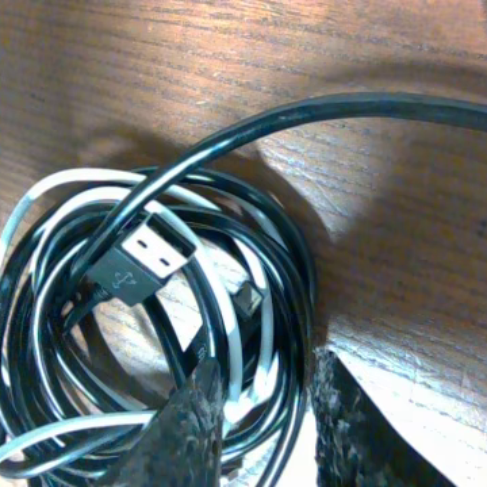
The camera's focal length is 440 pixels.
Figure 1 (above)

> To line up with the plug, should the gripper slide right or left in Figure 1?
left
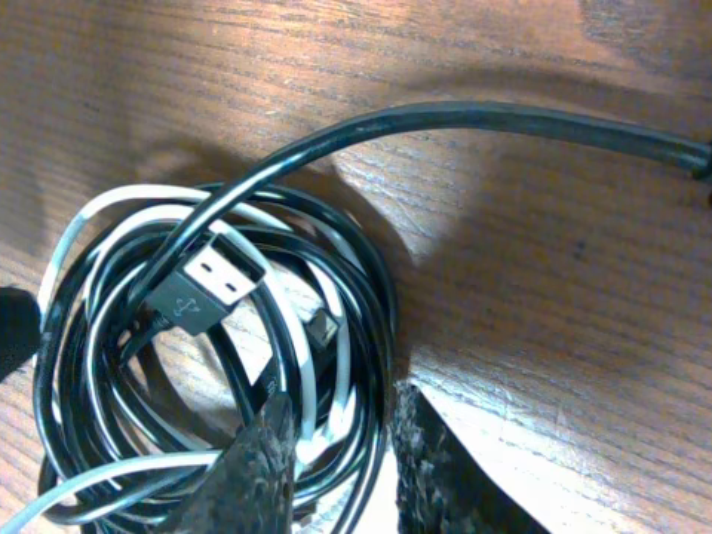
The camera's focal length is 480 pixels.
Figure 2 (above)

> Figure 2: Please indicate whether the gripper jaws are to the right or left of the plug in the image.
right
